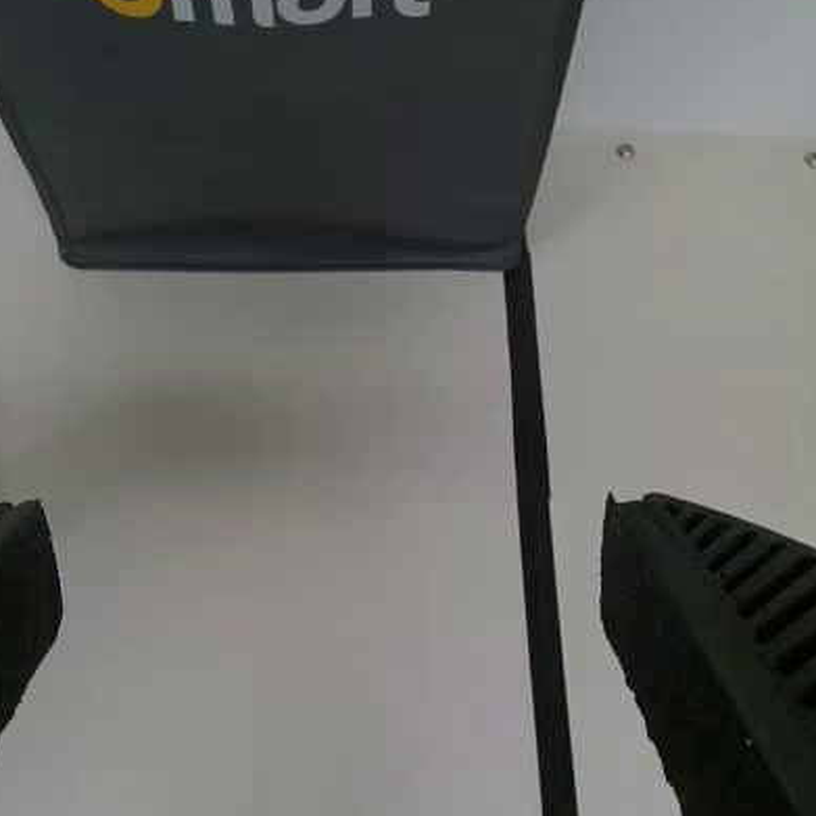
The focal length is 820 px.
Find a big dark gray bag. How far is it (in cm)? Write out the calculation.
Position in the image: (203, 115)
Edge pixels: (5, 118), (552, 118)
Apparent size = 552 - 5 = 547 px
Actual size ≈ 28.5 cm
Distance = focal length × actual size / apparent size = 820 × 28.5 / 547 = 42.7 cm
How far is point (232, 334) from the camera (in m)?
0.509
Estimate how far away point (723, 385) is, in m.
0.511
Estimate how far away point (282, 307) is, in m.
0.519
